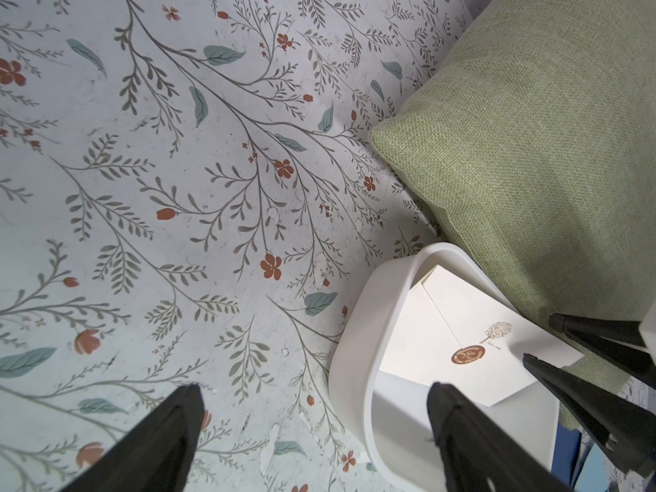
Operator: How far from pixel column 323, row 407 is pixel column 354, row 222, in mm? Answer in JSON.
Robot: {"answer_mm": 148}
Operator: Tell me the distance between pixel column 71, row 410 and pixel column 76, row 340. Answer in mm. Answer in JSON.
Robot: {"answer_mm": 34}
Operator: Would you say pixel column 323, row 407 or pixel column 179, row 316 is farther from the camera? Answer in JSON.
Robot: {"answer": "pixel column 323, row 407"}
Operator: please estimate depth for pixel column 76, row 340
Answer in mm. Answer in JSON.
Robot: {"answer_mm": 150}
